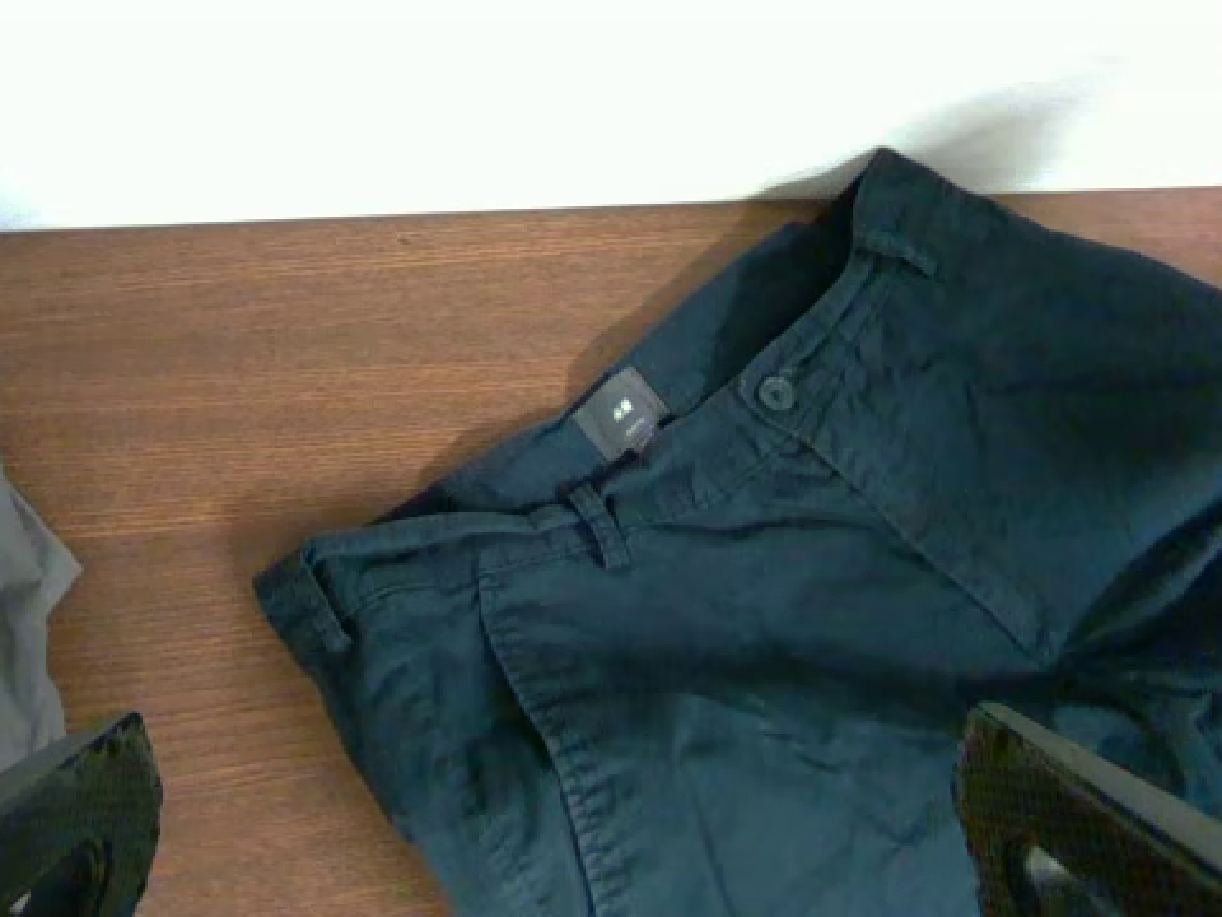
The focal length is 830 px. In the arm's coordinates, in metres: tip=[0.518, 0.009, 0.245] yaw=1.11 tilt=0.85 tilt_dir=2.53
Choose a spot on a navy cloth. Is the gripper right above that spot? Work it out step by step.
Navy cloth: at (999, 485)
Going straight down, the gripper lands at: (451, 774)
Gap right in the picture ≈ 0.257 m
Gap up in the picture ≈ 0.135 m
Picture right, in the arm's axes = (cos(yaw), sin(yaw)) = (cos(1.11), sin(1.11)) = (0.445, 0.896)
Picture up, in the arm's axes = (-sin(yaw), cos(yaw)) = (-0.896, 0.445)
Move = gap right · picture right + gap up · picture up = 0.257 · (0.445, 0.896) + 0.135 · (-0.896, 0.445) = (-0.007, 0.290) m
Target = tip + move = (0.518, 0.009) + (-0.007, 0.290) = (0.511, 0.299) m
Distance to move = √((-0.007)² + 0.290²) = 0.290 m
Lined up (within 0.02 m)? 0.290 ≥ 0.02, so no
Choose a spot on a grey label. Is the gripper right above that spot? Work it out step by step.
Grey label: at (619, 416)
Going straight down, the gripper lands at: (451, 774)
Gap right in the picture ≈ 0.071 m
Gap up in the picture ≈ 0.163 m
Picture right, in the arm's axes = (cos(yaw), sin(yaw)) = (cos(1.11), sin(1.11)) = (0.445, 0.896)
Picture up, in the arm's axes = (-sin(yaw), cos(yaw)) = (-0.896, 0.445)
Move = gap right · picture right + gap up · picture up = 0.071 · (0.445, 0.896) + 0.163 · (-0.896, 0.445) = (-0.114, 0.136) m
Target = tip + move = (0.518, 0.009) + (-0.114, 0.136) = (0.404, 0.145) m
Distance to move = √((-0.114)² + 0.136²) = 0.177 m
Lined up (within 0.02 m)? 0.177 ≥ 0.02, so no
